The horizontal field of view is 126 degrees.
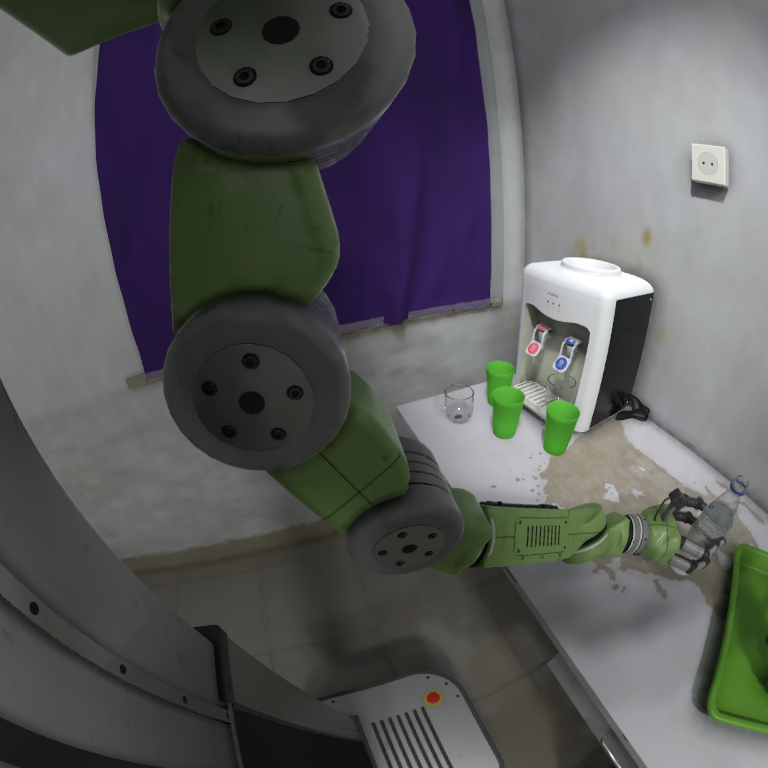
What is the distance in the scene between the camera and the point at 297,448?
7.10 inches

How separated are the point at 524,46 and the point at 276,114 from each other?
4.077ft

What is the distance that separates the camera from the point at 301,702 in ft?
1.033

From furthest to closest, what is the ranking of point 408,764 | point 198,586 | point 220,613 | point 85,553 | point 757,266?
point 198,586
point 220,613
point 408,764
point 757,266
point 85,553

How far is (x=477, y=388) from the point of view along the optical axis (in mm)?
982

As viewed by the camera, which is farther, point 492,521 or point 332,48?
point 492,521

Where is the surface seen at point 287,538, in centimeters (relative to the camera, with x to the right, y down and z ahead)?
(-41.6, 66.6, 136.7)

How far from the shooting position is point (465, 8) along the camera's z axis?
0.612 metres

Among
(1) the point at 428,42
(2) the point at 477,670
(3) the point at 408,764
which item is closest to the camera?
(3) the point at 408,764

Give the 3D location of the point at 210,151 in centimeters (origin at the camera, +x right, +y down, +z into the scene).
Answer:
(-7.5, -10.1, 11.5)

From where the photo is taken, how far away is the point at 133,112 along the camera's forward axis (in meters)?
0.521

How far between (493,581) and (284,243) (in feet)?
4.565

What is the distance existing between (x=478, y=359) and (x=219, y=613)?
143.7 centimetres

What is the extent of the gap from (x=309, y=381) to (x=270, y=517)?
1.310m

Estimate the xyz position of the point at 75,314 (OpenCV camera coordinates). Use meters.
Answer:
(-0.892, -0.201, 0.718)

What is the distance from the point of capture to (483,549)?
305 mm

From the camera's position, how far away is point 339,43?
8.8cm

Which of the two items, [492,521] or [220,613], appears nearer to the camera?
[492,521]

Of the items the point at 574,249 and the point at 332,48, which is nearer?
the point at 332,48

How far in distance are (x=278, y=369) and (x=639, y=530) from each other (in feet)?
1.642

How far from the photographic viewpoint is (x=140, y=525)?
1.099m

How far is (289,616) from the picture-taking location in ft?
3.580

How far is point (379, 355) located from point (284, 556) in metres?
0.962
